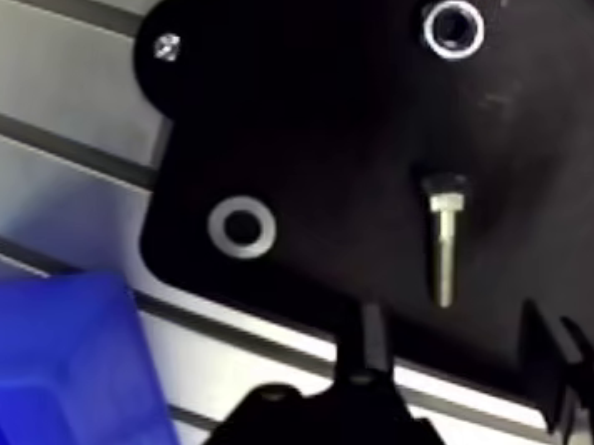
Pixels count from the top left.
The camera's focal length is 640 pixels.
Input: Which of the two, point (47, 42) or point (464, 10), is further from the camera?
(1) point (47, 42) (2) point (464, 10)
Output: (1) point (47, 42)
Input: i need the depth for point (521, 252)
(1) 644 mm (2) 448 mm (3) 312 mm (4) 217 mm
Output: (4) 217 mm
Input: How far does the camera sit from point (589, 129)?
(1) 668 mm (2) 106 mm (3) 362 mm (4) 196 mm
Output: (4) 196 mm
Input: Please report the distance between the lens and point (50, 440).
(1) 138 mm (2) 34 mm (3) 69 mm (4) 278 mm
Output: (4) 278 mm
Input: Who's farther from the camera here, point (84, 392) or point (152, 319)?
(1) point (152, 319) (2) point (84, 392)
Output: (1) point (152, 319)
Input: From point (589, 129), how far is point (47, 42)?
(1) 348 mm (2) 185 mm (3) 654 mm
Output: (2) 185 mm
